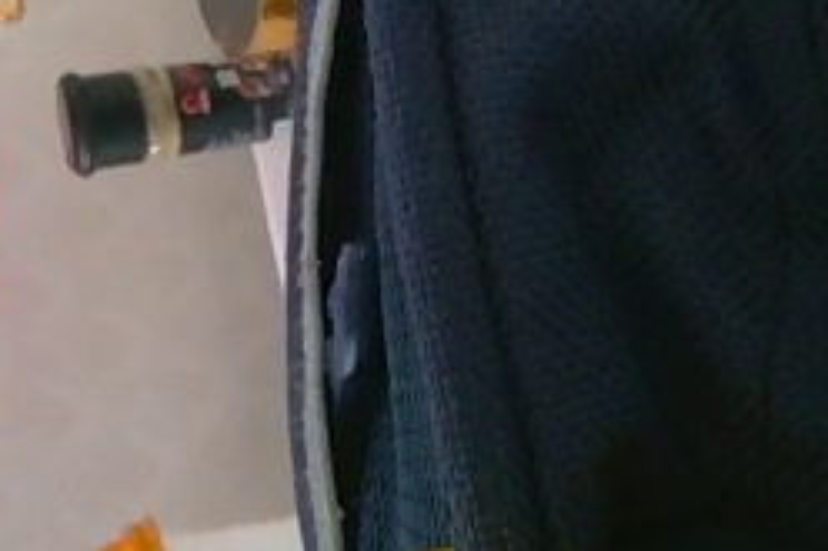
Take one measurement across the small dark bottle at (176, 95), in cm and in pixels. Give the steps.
Real size ≈ 3.5 cm
Edges: (173, 64), (182, 154)
Size in pixels = √((182 - 173)² + (154 - 64)²) = 90 px
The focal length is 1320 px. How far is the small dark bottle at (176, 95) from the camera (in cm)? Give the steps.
Depth = focal length × real size / size in pixels = 1320 × 3.5 / 90 = 51.3 cm
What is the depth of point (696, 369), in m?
0.089
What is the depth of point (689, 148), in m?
0.092
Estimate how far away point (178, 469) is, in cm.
67.9
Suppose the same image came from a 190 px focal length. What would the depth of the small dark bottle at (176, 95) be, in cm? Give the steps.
Depth = focal length × real size / size in pixels = 190 × 3.5 / 90 = 7.4 cm
